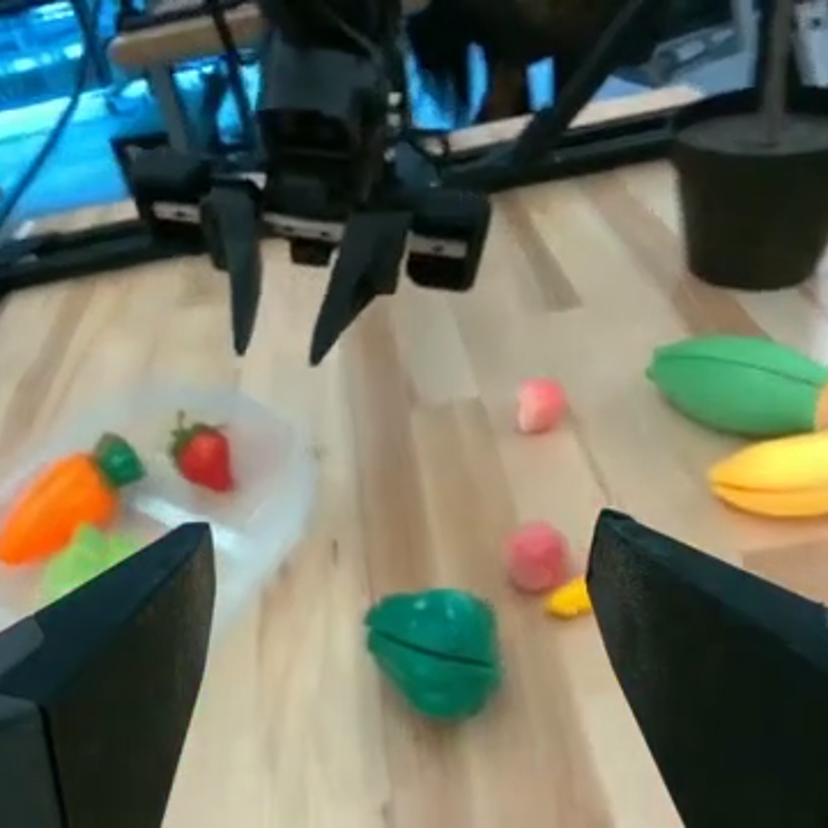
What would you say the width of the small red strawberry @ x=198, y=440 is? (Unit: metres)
Looks like 0.033m.
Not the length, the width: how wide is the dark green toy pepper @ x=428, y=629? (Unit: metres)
Just about 0.046m.
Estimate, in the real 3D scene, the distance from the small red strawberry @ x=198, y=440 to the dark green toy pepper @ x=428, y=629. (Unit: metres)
approx 0.185m
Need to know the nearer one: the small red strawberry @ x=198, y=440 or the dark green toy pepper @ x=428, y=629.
It looks like the dark green toy pepper is nearer.
